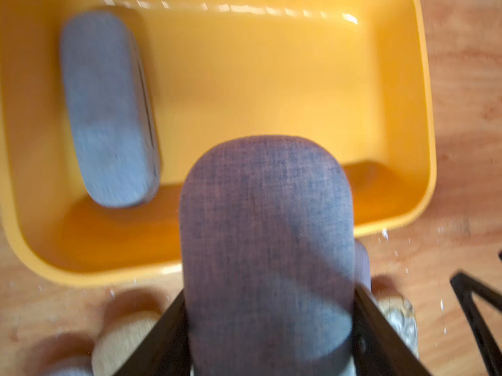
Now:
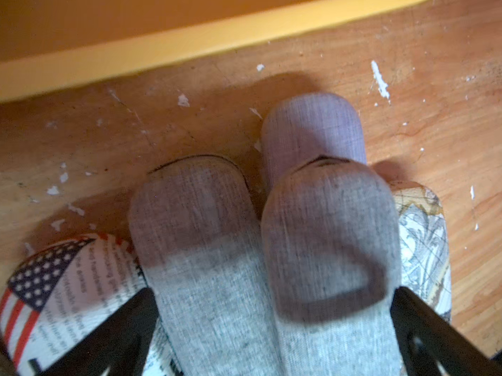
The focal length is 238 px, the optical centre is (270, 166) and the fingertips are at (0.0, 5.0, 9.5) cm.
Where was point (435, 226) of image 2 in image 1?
[408, 324]
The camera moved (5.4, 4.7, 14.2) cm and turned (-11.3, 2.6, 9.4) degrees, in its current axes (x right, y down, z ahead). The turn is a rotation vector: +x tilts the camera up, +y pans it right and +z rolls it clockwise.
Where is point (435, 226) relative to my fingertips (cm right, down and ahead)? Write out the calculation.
In image 1: (408, 324)
Lens distortion: small
Corrected for the turn = (408, 324) rotated by (11.3, -2.6, -9.4) degrees = (400, 241)
Parallax in x = 400 − 435 = -35 px
Pixels from centre = 400 − 270 = 130 px
Depth = (focal length × move right − pixels from centre × move ahead) ÷ parallax = (238 × 5.4 − 130 × 14.2) ÷ (-35) = (1285.2 − 1846) ÷ (-35) = -560.8 ÷ (-35) = 16.0 cm
Right of the camera ≈ 11.1 cm
Down from the camera ≈ 3.8 cm
Offset = (right, down, depth) − fingertips = (11.1, 3.8, 16.0) − (0.0, 5.0, 9.5) = (11.1, -1.2, 6.5) cm
Is that point where the fingertips would close? no
